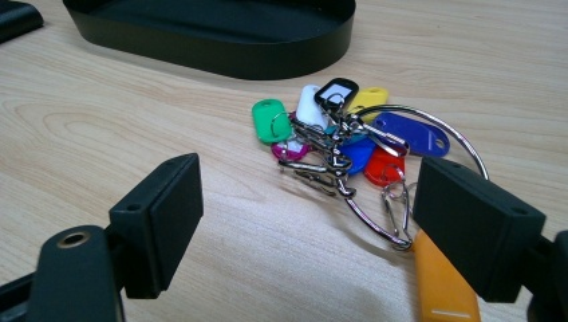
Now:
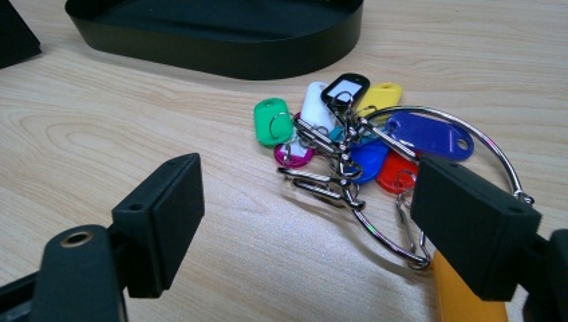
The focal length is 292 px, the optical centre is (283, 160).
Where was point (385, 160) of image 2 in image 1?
[372, 155]
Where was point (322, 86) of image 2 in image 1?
[315, 89]
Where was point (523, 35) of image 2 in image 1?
[495, 52]
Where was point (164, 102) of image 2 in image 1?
[162, 97]
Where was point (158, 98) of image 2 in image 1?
[157, 93]
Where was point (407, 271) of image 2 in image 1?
[391, 254]
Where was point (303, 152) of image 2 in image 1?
[298, 147]
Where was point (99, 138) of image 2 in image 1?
[98, 128]
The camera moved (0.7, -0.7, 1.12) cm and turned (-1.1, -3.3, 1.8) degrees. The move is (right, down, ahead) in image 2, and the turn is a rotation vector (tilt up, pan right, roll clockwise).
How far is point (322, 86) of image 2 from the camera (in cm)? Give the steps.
Match in image 1: (315, 89)
Lens distortion: small
With the camera's turn undone = (315, 89) rotated by (1.1, 3.3, -1.8) degrees = (330, 81)
Parallax in x = 330 - 322 = 8 px, too small to triangulate
Depth: about 19.1 cm
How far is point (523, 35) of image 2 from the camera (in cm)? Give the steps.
Match in image 1: (495, 52)
Lens distortion: small
With the camera's turn undone = (495, 52) rotated by (1.1, 3.3, -1.8) degrees = (520, 33)
Parallax in x = 520 - 523 = -3 px, too small to triangulate
Depth: about 22.7 cm
